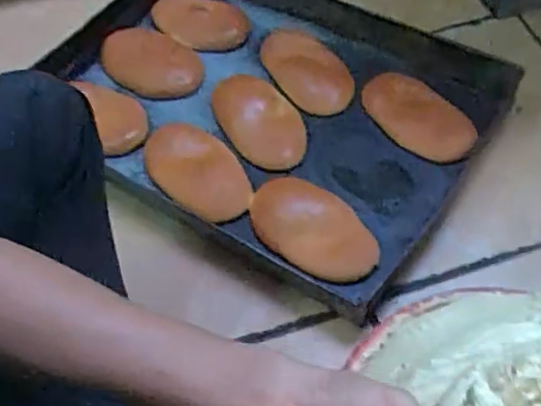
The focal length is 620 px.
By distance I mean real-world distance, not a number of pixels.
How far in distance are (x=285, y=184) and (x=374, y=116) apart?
0.558ft

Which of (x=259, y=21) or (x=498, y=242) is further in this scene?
(x=259, y=21)

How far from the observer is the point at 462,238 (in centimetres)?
74.2

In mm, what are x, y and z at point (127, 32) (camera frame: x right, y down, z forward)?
(-221, -263, 1000)

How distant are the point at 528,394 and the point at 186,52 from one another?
0.74 m

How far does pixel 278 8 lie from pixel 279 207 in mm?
388

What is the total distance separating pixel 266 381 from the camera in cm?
34.5

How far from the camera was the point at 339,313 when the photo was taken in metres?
0.70

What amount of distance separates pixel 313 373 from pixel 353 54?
708 mm

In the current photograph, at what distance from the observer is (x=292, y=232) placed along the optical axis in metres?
0.76

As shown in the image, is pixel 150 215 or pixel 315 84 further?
pixel 315 84

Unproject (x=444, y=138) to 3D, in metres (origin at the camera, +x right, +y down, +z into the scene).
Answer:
(0.234, -0.085, 0.829)

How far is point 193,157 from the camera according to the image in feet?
2.81

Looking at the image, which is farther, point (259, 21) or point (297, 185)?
point (259, 21)

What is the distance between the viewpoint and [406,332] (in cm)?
55.1

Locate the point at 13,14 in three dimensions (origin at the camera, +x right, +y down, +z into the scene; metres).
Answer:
(-0.446, -0.326, 1.136)

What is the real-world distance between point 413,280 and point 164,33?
0.58m

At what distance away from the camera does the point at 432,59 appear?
2.937 feet

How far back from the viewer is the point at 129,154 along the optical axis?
34.73 inches

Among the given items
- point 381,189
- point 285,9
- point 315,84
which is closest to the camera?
point 381,189

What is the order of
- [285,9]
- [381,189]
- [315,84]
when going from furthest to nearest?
[285,9] → [315,84] → [381,189]

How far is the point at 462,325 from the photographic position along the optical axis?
1.733ft

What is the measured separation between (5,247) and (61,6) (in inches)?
33.96
